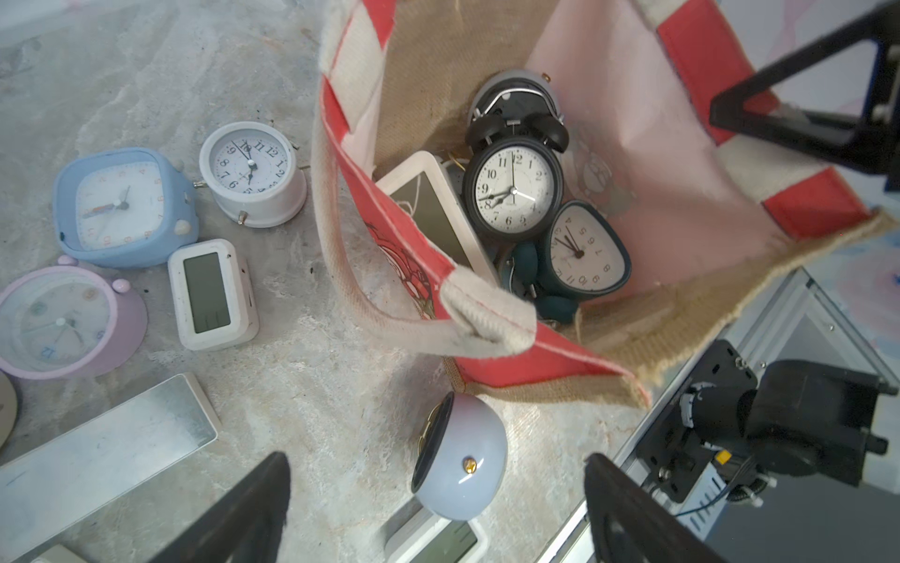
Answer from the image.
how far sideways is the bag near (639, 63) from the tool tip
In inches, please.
5.3 inches right
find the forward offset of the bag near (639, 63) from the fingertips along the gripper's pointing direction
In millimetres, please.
197 millimetres
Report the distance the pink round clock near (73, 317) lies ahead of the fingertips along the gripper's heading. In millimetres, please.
156 millimetres
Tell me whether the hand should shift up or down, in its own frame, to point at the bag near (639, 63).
up
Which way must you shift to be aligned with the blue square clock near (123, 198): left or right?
left
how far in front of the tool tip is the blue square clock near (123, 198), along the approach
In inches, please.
8.4 inches
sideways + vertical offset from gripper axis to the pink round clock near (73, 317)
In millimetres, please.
301 millimetres left, 49 millimetres down
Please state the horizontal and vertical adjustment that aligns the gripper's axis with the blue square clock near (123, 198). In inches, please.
10.9 inches left, 1.1 inches up
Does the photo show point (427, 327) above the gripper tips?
yes
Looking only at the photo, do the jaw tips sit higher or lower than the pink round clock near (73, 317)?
lower
